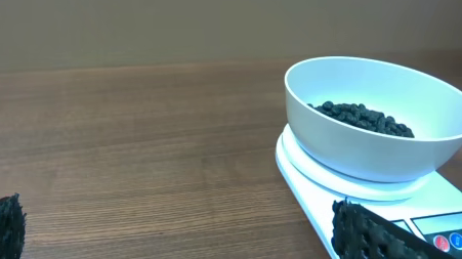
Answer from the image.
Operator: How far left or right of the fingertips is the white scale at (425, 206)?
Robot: 8.5 inches right
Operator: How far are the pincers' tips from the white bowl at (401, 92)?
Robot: 14.5 inches
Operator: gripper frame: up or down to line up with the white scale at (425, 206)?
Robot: down
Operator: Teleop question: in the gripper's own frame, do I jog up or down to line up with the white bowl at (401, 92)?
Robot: down
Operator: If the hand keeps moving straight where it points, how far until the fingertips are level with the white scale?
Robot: 6.0 inches
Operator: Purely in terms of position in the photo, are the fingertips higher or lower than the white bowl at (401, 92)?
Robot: lower
